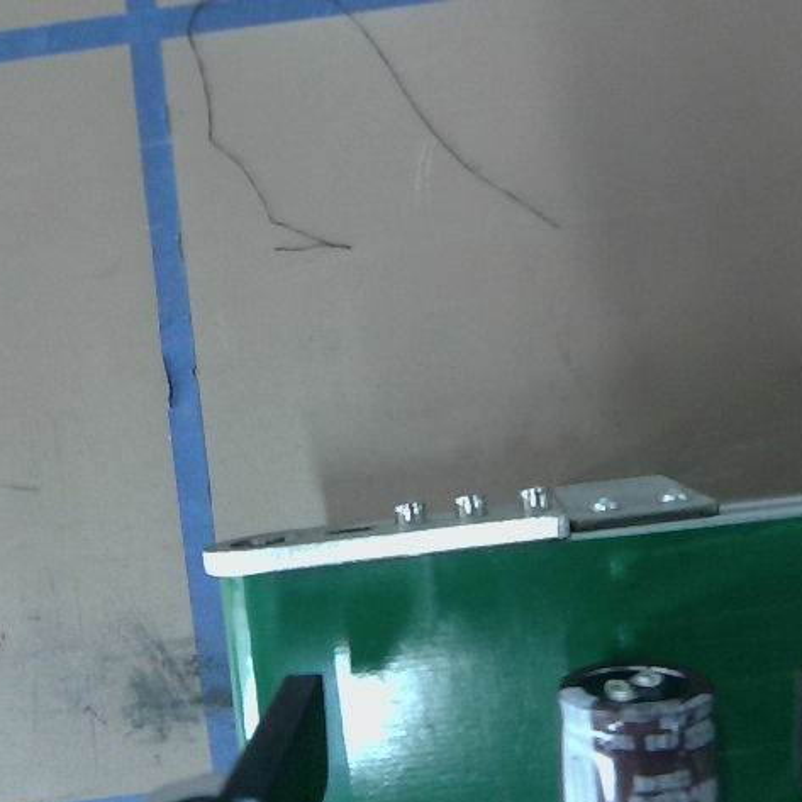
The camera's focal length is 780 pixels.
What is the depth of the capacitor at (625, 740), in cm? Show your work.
Real size ≈ 3.3 cm
Edge pixels: (561, 743), (716, 737)
Size in the image = √((716 − 561)² + (743 − 737)²) = 155 px
Distance = focal length × real size / size in the image = 780 × 3.3 / 155 = 16.6 cm
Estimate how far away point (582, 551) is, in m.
0.173
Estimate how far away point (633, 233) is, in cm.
24.2
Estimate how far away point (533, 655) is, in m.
0.173
